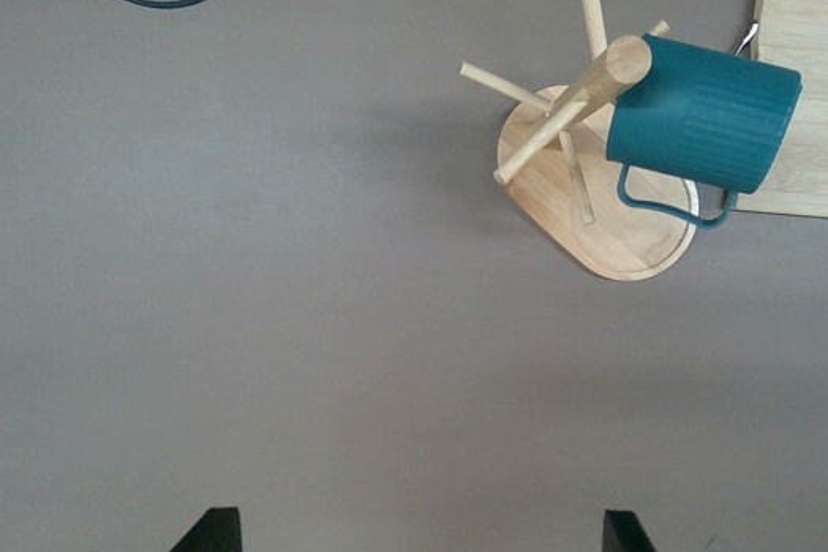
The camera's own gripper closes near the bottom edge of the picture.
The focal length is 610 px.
Please tell me how far I should go up or down in the gripper's own frame to center on the dark teal cup seen at (705,119).
A) 0.16 metres up
B) 0.16 metres down
Answer: A
In which lateral direction, left or right, does the dark teal cup seen at (705,119) sit relative to the gripper?
A) right
B) left
Answer: A
how far forward along the approach axis is the dark teal cup seen at (705,119) relative to the finger tips
A) 0.12 metres
B) 0.20 metres
C) 0.05 metres
D) 0.08 metres
Answer: B
